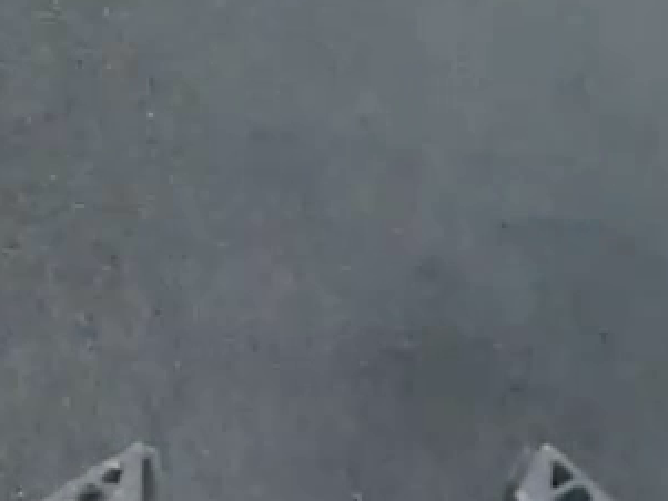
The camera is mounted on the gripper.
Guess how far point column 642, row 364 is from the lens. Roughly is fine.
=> 10 inches.
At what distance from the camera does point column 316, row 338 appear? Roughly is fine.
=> 10 inches.
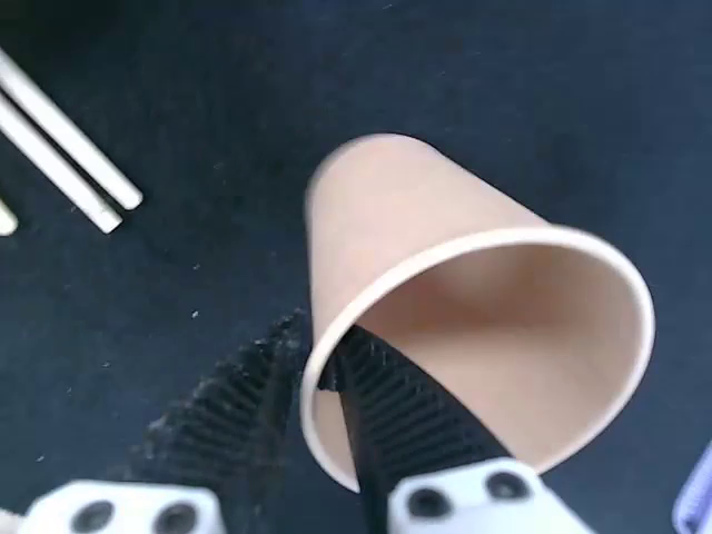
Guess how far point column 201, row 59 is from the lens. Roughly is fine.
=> 6 inches.
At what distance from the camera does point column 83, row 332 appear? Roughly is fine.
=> 7 inches.
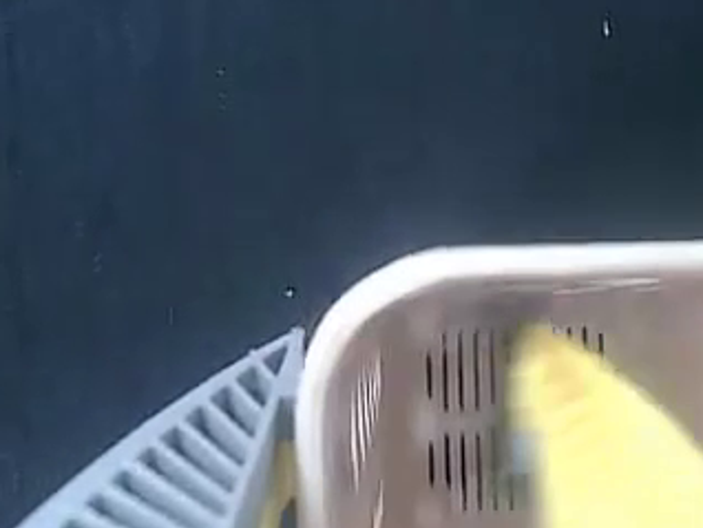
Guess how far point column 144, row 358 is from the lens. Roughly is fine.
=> 11 inches.
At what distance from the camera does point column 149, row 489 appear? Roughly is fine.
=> 4 inches.
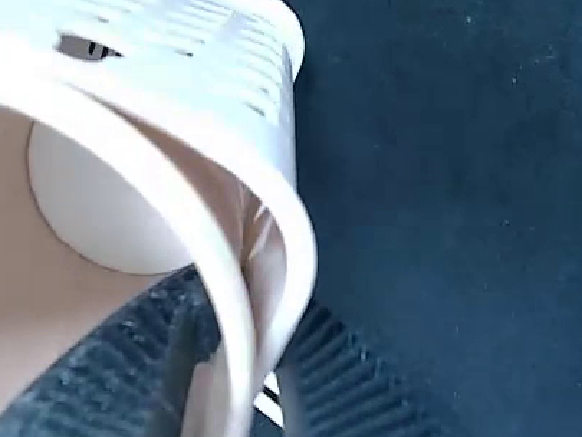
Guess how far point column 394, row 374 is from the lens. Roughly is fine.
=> 4 inches.
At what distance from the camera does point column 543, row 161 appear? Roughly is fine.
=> 9 inches.
